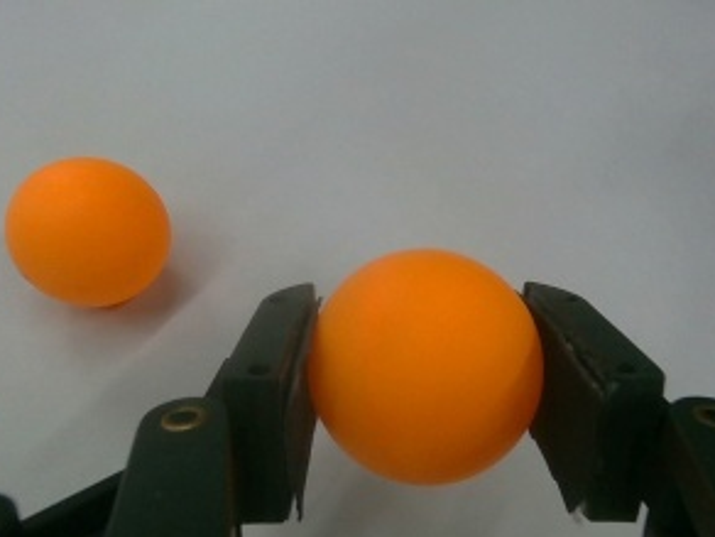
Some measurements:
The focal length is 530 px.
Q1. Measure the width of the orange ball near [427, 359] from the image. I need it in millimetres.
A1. 33mm.

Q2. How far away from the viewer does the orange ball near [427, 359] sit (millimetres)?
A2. 68mm.

